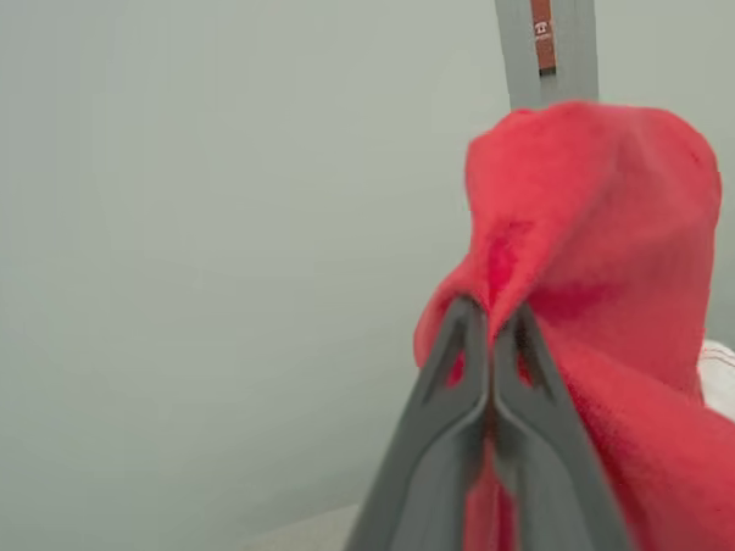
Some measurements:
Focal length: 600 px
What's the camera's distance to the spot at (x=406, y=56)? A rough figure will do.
0.50 m from the camera.
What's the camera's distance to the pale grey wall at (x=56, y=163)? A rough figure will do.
0.55 m from the camera.
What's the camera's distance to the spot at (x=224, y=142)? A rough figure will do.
0.54 m from the camera.
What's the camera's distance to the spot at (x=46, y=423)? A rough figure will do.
0.69 m from the camera.
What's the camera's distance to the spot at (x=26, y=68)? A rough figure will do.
0.51 m from the camera.
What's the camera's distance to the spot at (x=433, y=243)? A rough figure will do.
0.58 m from the camera.
